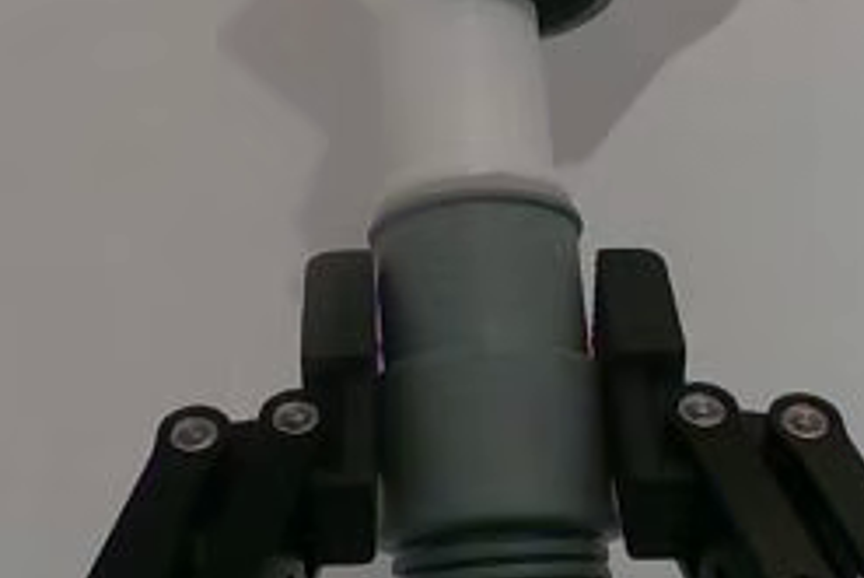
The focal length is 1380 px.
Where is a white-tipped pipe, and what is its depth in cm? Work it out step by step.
Location: (459, 50)
Edge pixels: (384, 104), (543, 85)
Apparent size = √((543 − 384)² + (104 − 85)²) = 160 px
Actual size ≈ 2.1 cm
Depth = focal length × actual size ÷ apparent size = 1380 × 2.1 ÷ 160 = 18.1 cm
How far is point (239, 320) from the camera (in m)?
0.294
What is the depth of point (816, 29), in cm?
29.3
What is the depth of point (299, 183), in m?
0.305
